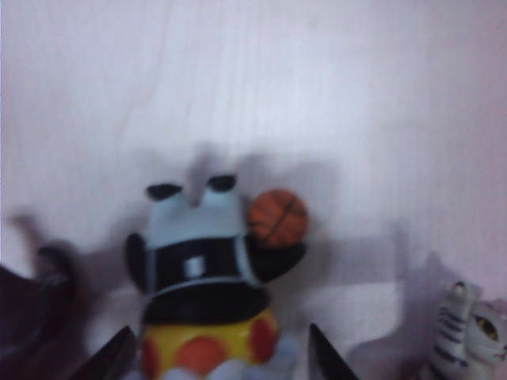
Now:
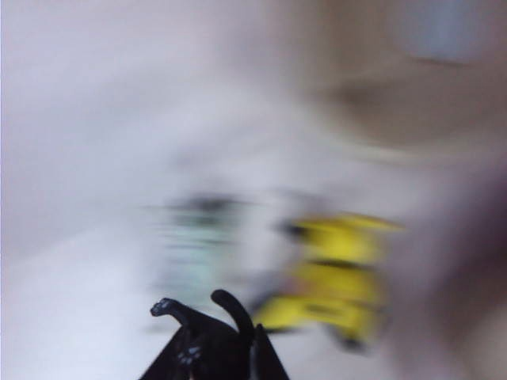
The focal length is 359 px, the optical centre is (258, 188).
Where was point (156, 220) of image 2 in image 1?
[391, 294]
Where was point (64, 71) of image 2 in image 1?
[374, 54]
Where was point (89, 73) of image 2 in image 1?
[404, 69]
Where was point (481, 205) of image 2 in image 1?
out of view
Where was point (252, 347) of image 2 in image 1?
on the gripper
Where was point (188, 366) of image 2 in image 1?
on the gripper
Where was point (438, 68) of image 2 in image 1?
out of view
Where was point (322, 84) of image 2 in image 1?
out of view
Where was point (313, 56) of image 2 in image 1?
out of view
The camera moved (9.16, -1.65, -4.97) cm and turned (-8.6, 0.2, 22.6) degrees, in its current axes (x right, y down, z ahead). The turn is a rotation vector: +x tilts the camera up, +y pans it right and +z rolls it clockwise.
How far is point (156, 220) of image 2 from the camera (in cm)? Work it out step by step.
In image 1: (391, 294)
Lens distortion: small
Corrected for the turn = (391, 294) rotated by (8.6, -0.2, -22.6) degrees = (406, 182)
Parallax in x = 406 − 156 = 250 px
Pixels from centre = 406 − 258 = 148 px
Depth = (focal length × move right − pixels from centre × move ahead) / parallax = (359 × 9.16 − 148 × (-4.97)) / 250 = (3288.44 − (-735.56)) / 250 = 4024 / 250 = 16.1 cm
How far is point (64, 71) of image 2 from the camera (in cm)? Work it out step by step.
In image 1: (374, 54)
Lens distortion: small
Corrected for the turn = (374, 54) rotated by (8.6, -0.2, -22.6) degrees = (306, -48)
Parallax in x = 306 − 64 = 242 px
Pixels from centre = 306 − 258 = 48 px
Depth = (focal length × move right − pixels from centre × move ahead) / parallax = (359 × 9.16 − 48 × (-4.97)) / 242 = (3288.44 − (-238.56)) / 242 = 3527 / 242 = 14.6 cm
